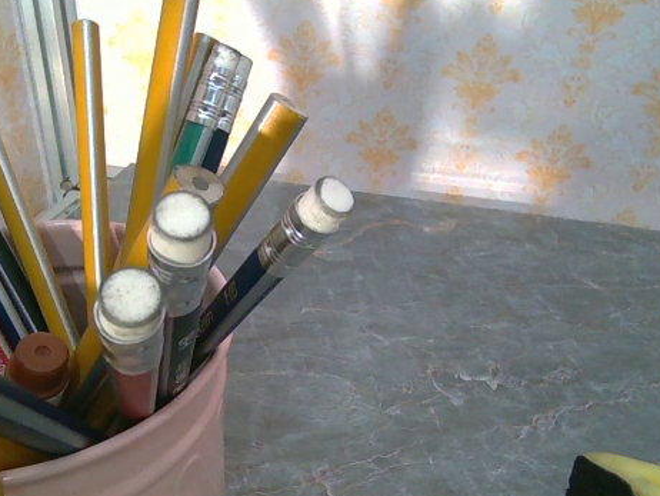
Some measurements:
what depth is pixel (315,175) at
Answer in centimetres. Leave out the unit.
51.4
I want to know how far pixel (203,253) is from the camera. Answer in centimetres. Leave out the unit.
6.3
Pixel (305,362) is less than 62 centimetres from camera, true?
Yes.
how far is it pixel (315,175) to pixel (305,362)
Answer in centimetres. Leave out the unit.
25.6
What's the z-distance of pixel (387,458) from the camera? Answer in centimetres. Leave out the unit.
24.1
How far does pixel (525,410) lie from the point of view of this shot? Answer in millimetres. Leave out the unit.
275
